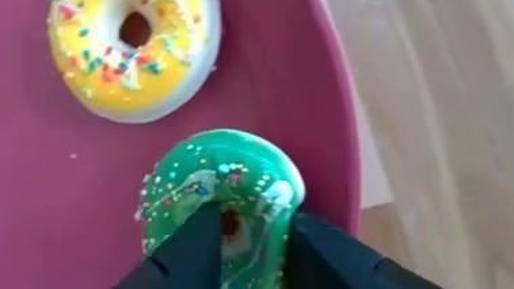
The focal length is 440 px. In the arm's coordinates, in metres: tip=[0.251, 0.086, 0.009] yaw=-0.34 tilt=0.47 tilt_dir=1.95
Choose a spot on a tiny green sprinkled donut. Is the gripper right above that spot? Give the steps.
Tiny green sprinkled donut: pixel (225, 205)
Going straight down, the gripper lands at: (252, 219)
Gap right in the picture ≈ -0.003 m
Gap up in the picture ≈ 0.005 m
Picture right, in the arm's axes = (cos(yaw), sin(yaw)) = (cos(-0.34), sin(-0.34)) = (0.943, -0.333)
Picture up, in the arm's axes = (-sin(yaw), cos(yaw)) = (0.333, 0.943)
Move = gap right × picture right + gap up × picture up = -0.003 × (0.943, -0.333) + 0.005 × (0.333, 0.943) = (-0.001, 0.006) m
Target = tip + move = (0.251, 0.086) + (-0.001, 0.006) = (0.250, 0.092) m
Distance to move = √((-0.001)² + 0.006²) = 0.006 m
Lined up (within 0.02 m)? 0.006 < 0.02, so yes
